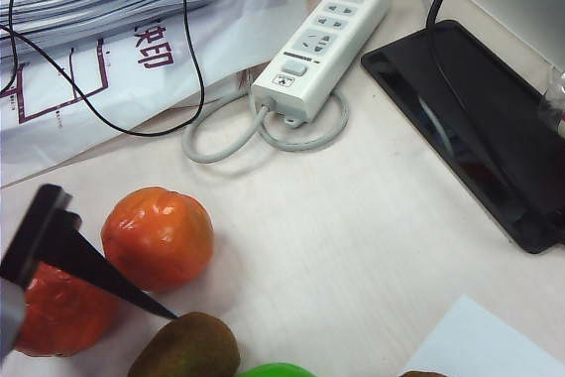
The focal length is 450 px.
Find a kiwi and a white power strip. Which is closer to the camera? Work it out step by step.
Kiwi: at (190, 358), depth ≈ 27.6 cm
White power strip: at (293, 87), depth ≈ 39.8 cm
Comparison: 27.6 < 39.8
Answer: kiwi
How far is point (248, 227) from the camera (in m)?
0.380
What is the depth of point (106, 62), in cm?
47.0
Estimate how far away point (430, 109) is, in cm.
41.4
